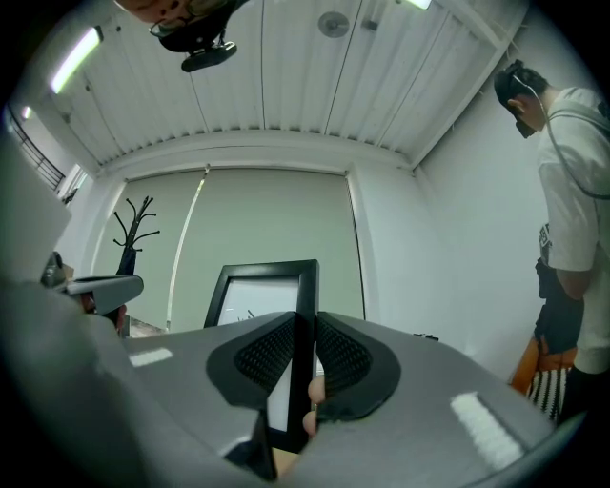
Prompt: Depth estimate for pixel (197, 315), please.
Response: 937 millimeters

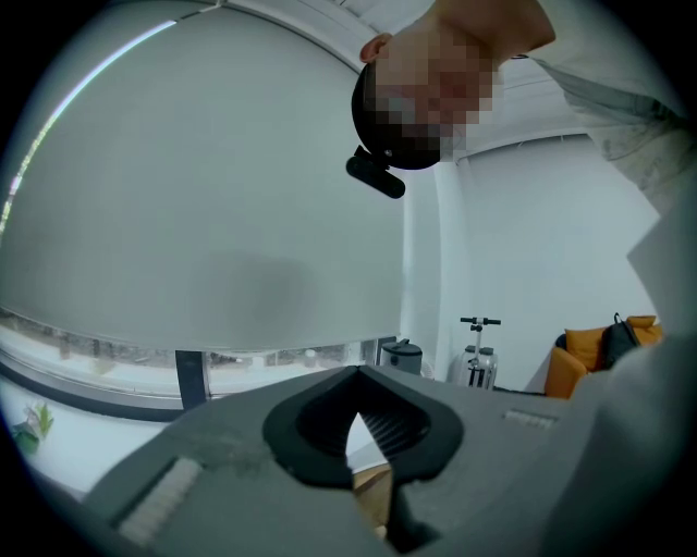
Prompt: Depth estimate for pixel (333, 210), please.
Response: 579 millimeters

